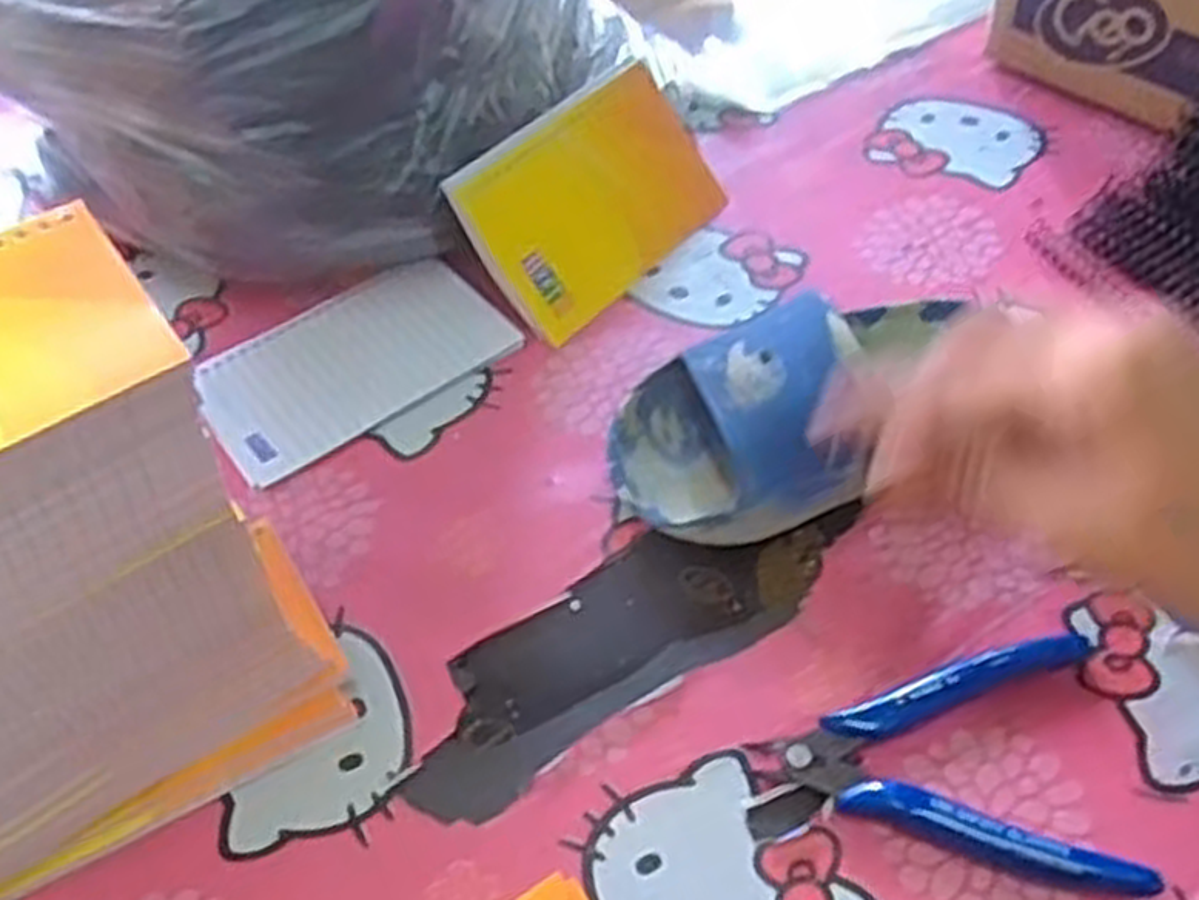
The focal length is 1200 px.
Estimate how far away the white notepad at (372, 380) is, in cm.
52.8
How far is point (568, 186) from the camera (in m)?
0.548
